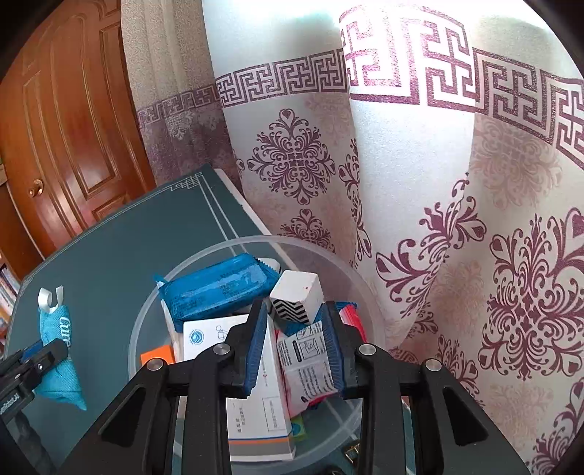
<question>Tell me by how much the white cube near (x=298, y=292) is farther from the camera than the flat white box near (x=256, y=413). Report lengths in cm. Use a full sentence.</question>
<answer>The extra depth of the white cube near (x=298, y=292) over the flat white box near (x=256, y=413) is 5.7 cm.</answer>
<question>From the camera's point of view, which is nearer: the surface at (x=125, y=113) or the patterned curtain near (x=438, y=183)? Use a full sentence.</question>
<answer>The surface at (x=125, y=113) and the patterned curtain near (x=438, y=183) differ in depth, and the closer of them is the patterned curtain near (x=438, y=183).</answer>
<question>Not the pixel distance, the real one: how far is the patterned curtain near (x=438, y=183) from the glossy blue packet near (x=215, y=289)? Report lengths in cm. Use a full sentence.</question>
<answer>A string stretched from the patterned curtain near (x=438, y=183) to the glossy blue packet near (x=215, y=289) would measure 16.4 cm.</answer>
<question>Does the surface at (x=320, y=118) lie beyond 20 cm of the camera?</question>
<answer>Yes.</answer>
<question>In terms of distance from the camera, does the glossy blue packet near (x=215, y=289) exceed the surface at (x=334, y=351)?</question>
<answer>Yes.</answer>
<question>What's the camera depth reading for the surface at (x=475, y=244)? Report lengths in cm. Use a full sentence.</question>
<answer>The depth of the surface at (x=475, y=244) is 14.8 cm.</answer>
